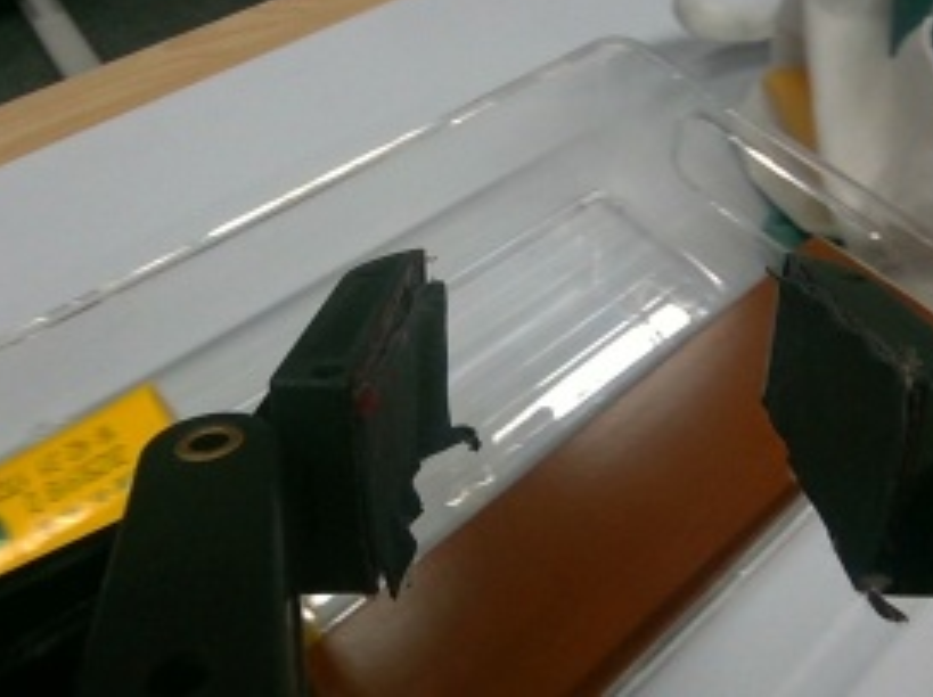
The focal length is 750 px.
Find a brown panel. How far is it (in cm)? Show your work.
Pixel: (613, 527)
Edge pixels: (530, 472), (659, 631)
Apparent size = sqrt((659 - 530)^2 + (631 - 472)^2) = 205 px
True size ≈ 4.6 cm
Depth = focal length * true size / apparent size = 750 * 4.6 / 205 = 16.8 cm
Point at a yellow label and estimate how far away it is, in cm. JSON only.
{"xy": [32, 483], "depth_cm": 12.2}
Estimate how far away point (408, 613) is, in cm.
16.1
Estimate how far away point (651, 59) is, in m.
0.385
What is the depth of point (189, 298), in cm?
28.8
